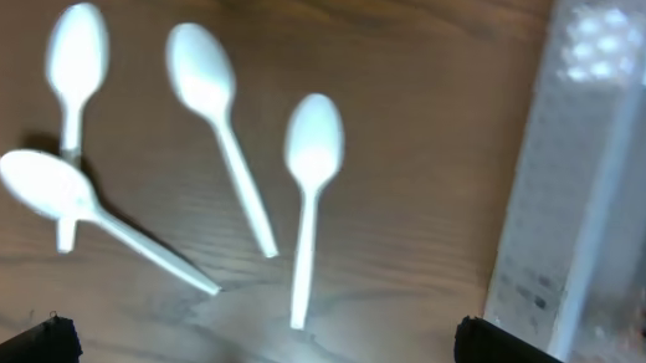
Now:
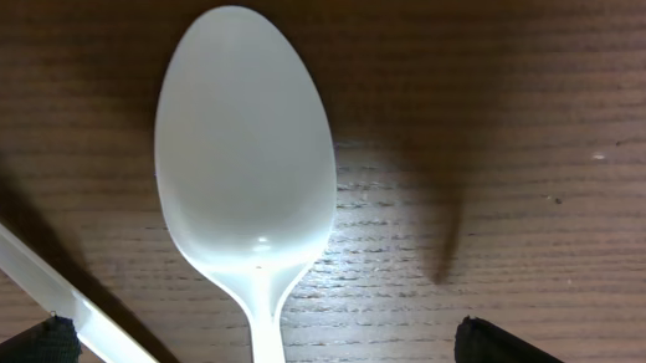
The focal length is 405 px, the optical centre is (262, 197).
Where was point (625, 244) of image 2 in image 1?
[439, 195]
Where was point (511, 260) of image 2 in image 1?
[399, 195]
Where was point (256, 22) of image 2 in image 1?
[324, 101]
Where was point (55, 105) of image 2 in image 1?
[263, 113]
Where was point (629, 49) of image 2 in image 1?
[425, 125]
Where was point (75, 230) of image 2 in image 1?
[253, 155]
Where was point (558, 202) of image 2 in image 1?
[412, 173]
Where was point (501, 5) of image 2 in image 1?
[388, 107]
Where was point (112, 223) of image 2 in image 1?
[266, 155]
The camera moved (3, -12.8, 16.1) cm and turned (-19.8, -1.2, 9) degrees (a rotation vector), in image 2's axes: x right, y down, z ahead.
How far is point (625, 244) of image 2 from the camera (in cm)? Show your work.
In image 1: (439, 195)
Lens distortion: small
With the camera's turn undone = (439, 195) rotated by (19.8, 1.2, -9) degrees = (449, 17)
Disparity in y = 17 − 244 = -227 px
Pixels from centre = 17 − 197 = -180 px
Depth = (focal length × move down − pixels from centre × move ahead) ÷ disparity = (405 × (-12.8) − (-180) × 16.1) ÷ (-227) = (-5184 − (-2898)) ÷ (-227) = -2286 ÷ (-227) = 10.1 cm
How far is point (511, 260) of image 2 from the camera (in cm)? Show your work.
In image 1: (399, 195)
Lens distortion: small
With the camera's turn undone = (399, 195) rotated by (19.8, 1.2, -9) degrees = (405, 24)
Disparity in y = 24 − 260 = -236 px
Pixels from centre = 24 − 197 = -173 px
Depth = (focal length × move down − pixels from centre × move ahead) ÷ disparity = (405 × (-12.8) − (-173) × 16.1) ÷ (-236) = (-5184 − (-2785.3)) ÷ (-236) = -2398.7 ÷ (-236) = 10.2 cm
